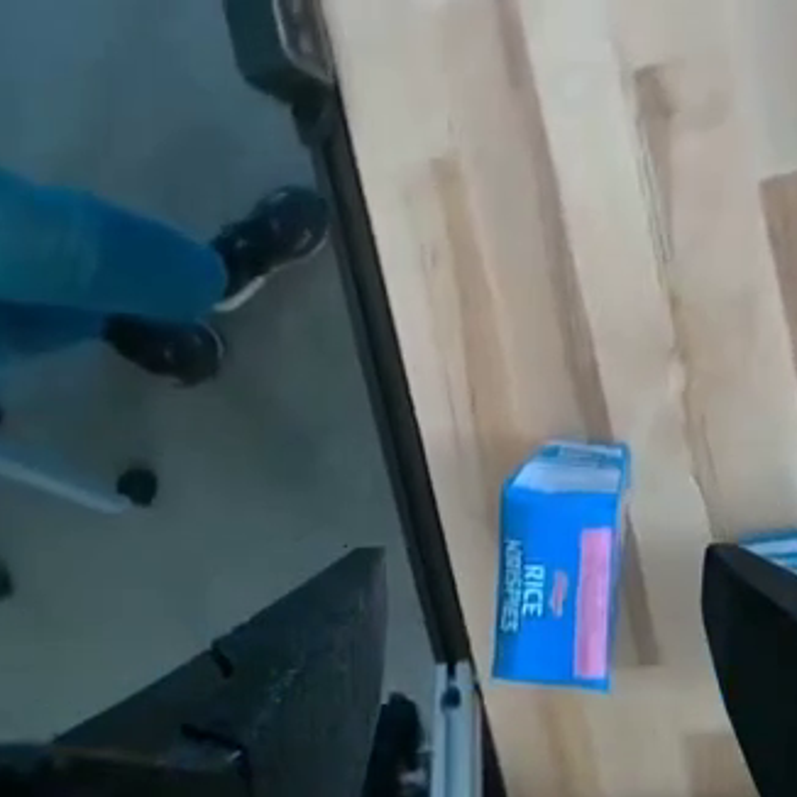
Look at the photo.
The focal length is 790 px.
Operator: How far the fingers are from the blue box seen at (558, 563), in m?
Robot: 0.163 meters from the fingertips.
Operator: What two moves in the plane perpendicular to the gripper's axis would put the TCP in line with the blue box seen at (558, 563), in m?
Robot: The gripper should go 0.016 meters right and 0.078 meters down.
